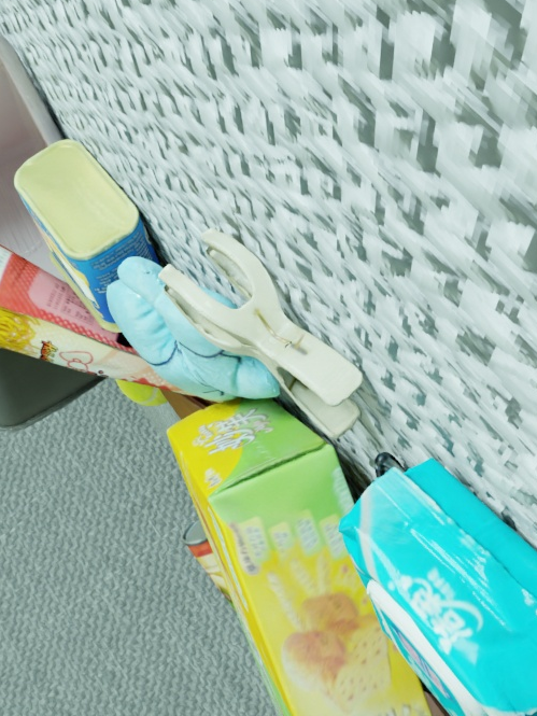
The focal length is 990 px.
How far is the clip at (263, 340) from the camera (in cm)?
40.8
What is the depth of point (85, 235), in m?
0.609
